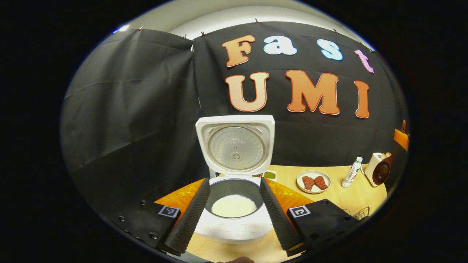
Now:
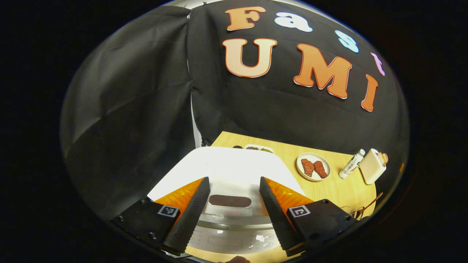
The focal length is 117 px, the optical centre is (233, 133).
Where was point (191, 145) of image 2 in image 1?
[206, 174]
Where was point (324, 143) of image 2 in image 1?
[326, 159]
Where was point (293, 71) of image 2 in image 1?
[285, 100]
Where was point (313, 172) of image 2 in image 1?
[314, 186]
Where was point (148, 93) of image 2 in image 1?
[168, 127]
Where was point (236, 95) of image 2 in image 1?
hidden
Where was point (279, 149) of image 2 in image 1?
[281, 171]
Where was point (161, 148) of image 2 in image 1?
[179, 174]
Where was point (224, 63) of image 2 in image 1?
[229, 100]
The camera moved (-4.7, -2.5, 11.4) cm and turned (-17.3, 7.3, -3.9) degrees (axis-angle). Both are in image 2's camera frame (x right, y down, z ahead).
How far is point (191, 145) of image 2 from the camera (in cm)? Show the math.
In image 1: (206, 174)
Lens distortion: too large to triangulate
Depth ≈ 112.7 cm
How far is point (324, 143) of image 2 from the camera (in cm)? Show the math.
In image 1: (326, 159)
Lens distortion: too large to triangulate
Depth ≈ 55.7 cm
